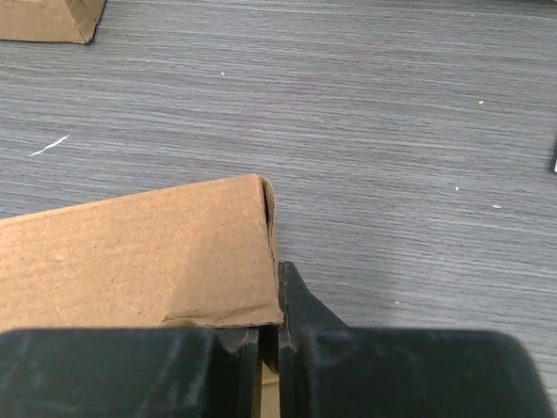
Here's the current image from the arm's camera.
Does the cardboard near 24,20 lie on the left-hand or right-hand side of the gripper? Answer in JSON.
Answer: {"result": "left"}
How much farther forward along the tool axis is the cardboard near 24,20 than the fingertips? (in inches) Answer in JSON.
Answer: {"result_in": 6.3}
